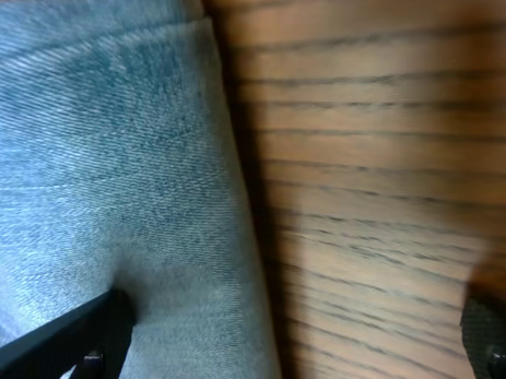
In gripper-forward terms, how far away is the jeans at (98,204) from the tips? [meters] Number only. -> 0.012
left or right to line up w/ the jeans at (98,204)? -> left
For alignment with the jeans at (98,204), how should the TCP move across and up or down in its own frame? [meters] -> left by 0.054, up by 0.025
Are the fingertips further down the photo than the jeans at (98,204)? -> yes
